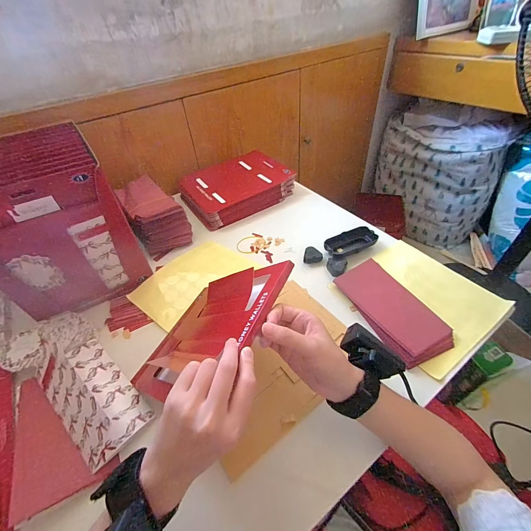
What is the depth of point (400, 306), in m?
0.449
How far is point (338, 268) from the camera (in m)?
0.526
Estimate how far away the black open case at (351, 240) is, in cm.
57.5
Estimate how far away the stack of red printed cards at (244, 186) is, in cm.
73.8
